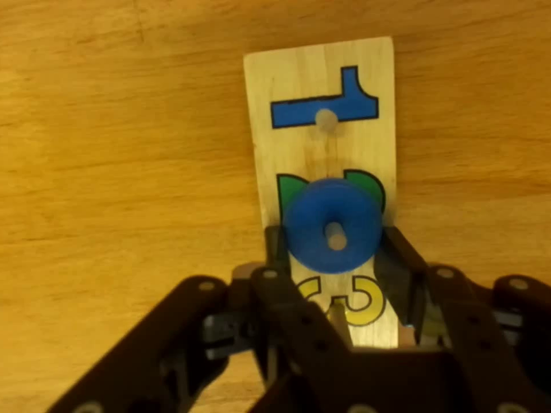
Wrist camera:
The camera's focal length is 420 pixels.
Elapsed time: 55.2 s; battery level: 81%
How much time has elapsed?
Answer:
55.2 s
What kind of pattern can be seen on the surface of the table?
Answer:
Wood grain
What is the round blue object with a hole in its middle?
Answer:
Ring
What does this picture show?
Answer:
A black robotic gripper holds a blue ring over a wooden board with colored numerals and pegs on a wooden table.
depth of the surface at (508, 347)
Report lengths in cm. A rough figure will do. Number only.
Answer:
9
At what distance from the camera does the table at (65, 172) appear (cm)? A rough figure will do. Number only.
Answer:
18
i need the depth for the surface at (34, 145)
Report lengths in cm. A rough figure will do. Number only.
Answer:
17
